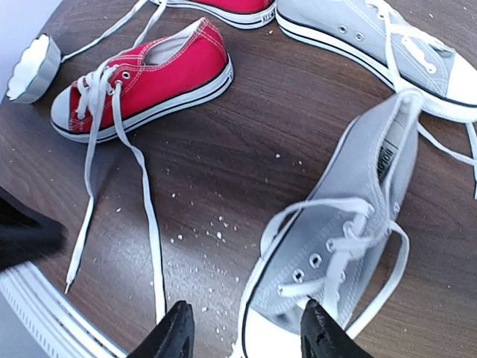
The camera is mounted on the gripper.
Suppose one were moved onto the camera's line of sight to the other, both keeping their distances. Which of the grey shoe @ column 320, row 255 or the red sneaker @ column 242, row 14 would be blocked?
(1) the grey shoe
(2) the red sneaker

(2) the red sneaker

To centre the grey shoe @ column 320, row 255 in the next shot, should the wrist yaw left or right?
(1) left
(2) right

(2) right

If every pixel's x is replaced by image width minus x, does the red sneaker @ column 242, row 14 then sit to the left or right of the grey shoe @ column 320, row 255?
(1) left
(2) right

(2) right

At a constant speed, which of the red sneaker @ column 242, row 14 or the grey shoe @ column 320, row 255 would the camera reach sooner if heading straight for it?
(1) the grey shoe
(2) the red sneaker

(1) the grey shoe

